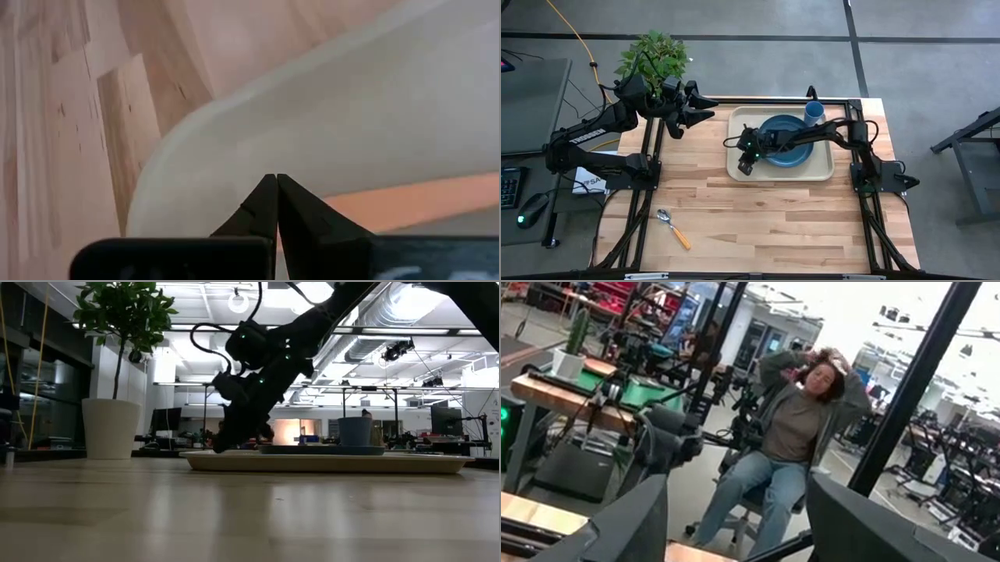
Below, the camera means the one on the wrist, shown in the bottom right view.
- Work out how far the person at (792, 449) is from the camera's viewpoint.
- about 2.09 metres
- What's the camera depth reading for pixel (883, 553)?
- about 0.07 metres
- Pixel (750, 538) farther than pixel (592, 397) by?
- about 1.08 metres
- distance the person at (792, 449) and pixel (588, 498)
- about 1.19 metres
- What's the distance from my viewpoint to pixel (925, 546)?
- about 0.07 metres
